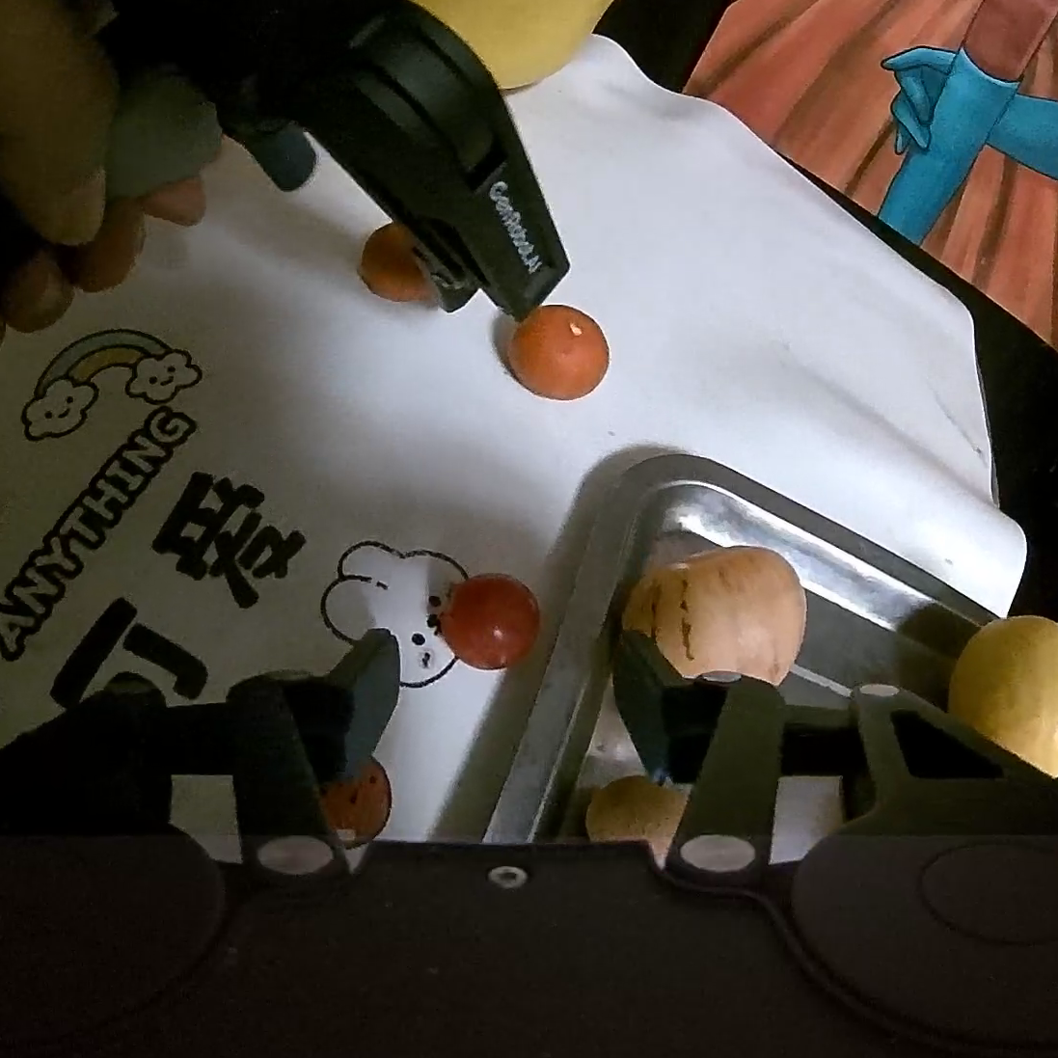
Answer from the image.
<question>With left and right reversed by mistake, which of the yellow fruit near (1019, 692) or the pale peach-coloured fruit near (716, 601) would be picked as 'the one on the left'?</question>
<answer>the yellow fruit</answer>
<question>For a vector drawn from the yellow fruit near (1019, 692) to the red tomato-like fruit near (495, 620) in image coordinates, does its horizontal component point right or left?</question>
<answer>left</answer>
<question>Which direction, as seen by the camera, would carry the pale peach-coloured fruit near (716, 601) toward the red tomato-like fruit near (495, 620) rather than away from it: left or right?</question>
<answer>left</answer>
<question>Which way should the camera turn, right or left, for the metal tray near (836, 543) to still be visible after whatever is at the centre of the current view has left the frame?</question>
<answer>right</answer>
<question>To lose sight of the metal tray near (836, 543) as quickly as possible by panning, which way should the camera go, left or right?</question>
<answer>left</answer>
